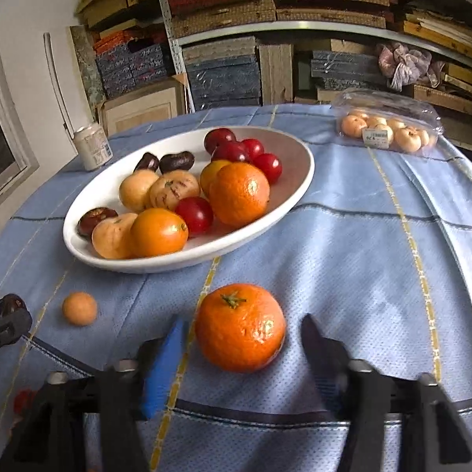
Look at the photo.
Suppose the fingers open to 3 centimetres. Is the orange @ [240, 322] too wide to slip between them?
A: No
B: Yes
B
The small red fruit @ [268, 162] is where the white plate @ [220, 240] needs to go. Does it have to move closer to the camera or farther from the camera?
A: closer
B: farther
B
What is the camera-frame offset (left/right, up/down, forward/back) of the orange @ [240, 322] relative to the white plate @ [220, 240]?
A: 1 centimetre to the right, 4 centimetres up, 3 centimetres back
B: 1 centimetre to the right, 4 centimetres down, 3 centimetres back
B
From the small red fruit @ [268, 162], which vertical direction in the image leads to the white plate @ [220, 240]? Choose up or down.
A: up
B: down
B
